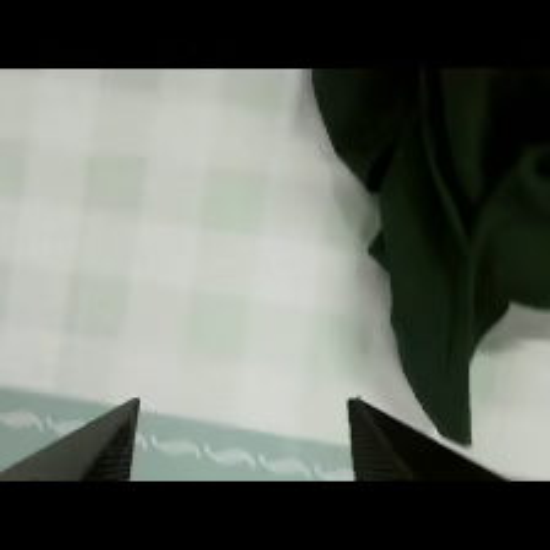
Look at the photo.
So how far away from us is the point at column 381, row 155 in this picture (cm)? 33.5 cm
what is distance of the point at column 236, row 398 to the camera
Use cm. 36.4 cm
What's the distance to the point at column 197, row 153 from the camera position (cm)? 37.0 cm
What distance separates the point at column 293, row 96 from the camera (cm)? 36.8 cm
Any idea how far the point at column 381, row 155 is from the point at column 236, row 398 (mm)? 175 mm
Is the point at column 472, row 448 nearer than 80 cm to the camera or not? Yes
